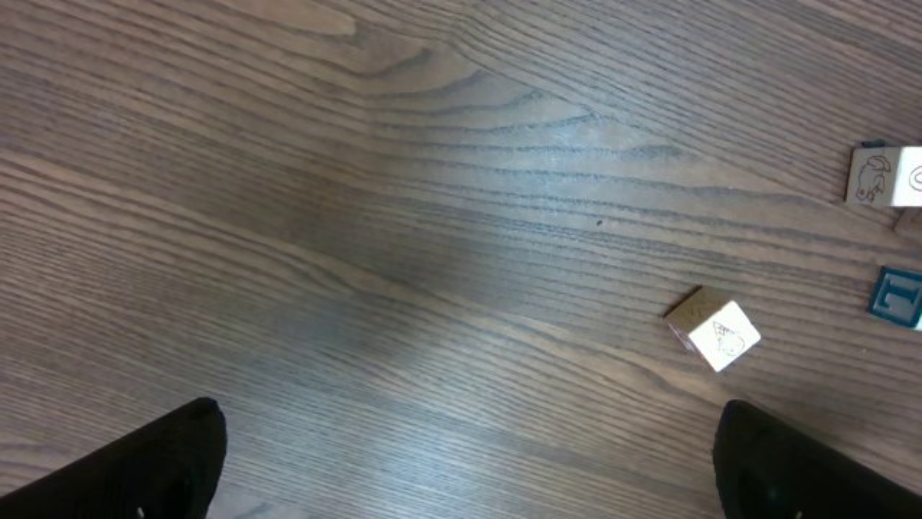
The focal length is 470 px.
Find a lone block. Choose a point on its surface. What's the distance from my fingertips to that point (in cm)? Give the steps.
Where the fingertips would meet: at (457, 426), depth ≈ 9.5 cm
Lone block: at (719, 332), depth ≈ 24.9 cm
Forward = object depth − fingertip depth = 24.9 − 9.5 = 15.4 cm
Right of the fingertips ≈ 13.8 cm
Down from the fingertips ≈ 0.5 cm
Straight-line distance = √(forward² + right² + down²) = √(15.4² + 13.8² + 0.5²) = 20.7 cm
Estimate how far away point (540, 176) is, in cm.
25.8
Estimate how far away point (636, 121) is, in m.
0.256
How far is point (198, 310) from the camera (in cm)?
26.2
